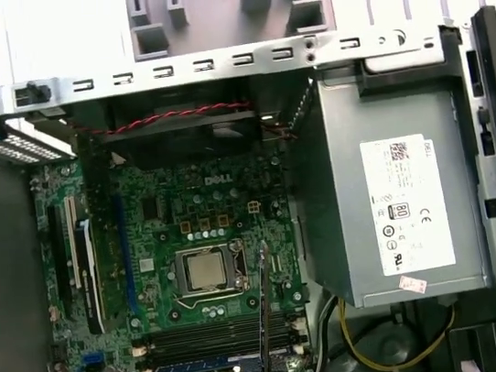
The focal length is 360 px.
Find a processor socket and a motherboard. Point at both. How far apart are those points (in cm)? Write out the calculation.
Processor socket: at (209, 269), depth ≈ 34.2 cm
Motherboard: at (149, 252), depth ≈ 34.9 cm
Difference across the image ≈ 6.0 cm
Depth difference = 34.9 - 34.2 = 0.7 cm
Total distance = √(difference across the image² + depth difference²) = √(6.0² + 0.7²) = 6.0 cm
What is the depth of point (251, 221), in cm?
35.0
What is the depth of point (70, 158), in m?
0.345
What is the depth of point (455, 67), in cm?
20.1
